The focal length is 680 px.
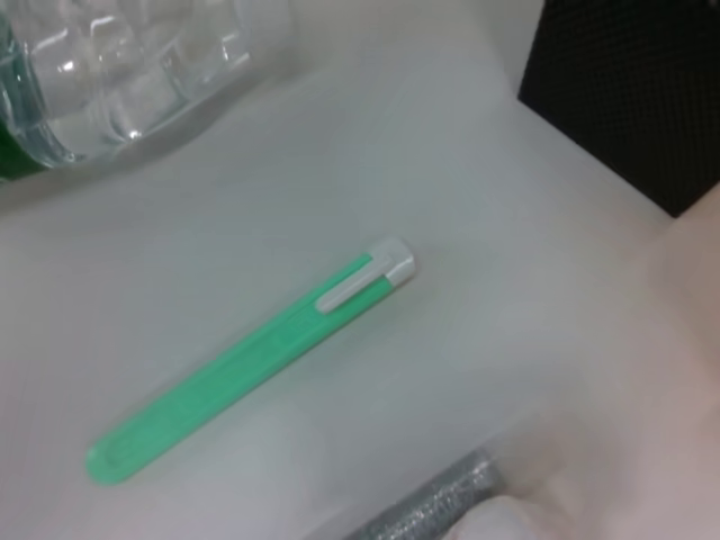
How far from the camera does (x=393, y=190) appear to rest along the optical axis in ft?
0.804

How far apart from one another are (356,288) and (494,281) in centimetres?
4.8

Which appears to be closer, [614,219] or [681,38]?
[681,38]

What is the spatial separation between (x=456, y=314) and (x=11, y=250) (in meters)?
0.162

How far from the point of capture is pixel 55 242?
0.249 meters

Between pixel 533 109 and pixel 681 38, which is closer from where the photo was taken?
pixel 681 38

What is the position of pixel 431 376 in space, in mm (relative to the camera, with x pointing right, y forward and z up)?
(21, 228, -35)

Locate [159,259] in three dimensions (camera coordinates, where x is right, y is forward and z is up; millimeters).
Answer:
(-75, 245, 4)

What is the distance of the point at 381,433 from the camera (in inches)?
8.85

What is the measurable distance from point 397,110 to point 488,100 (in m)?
0.034

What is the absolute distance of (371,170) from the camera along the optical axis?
0.812 ft

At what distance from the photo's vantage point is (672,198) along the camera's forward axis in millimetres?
230

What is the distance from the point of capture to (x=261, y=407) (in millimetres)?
230

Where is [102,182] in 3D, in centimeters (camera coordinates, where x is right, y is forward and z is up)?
(-9.8, 25.4, 3.3)

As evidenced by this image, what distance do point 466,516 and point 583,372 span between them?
6.0cm

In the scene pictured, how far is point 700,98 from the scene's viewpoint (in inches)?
7.25

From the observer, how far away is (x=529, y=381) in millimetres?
226

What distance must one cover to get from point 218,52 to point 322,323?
11.4 cm

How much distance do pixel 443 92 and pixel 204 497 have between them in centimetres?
16.5

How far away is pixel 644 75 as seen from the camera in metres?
0.193
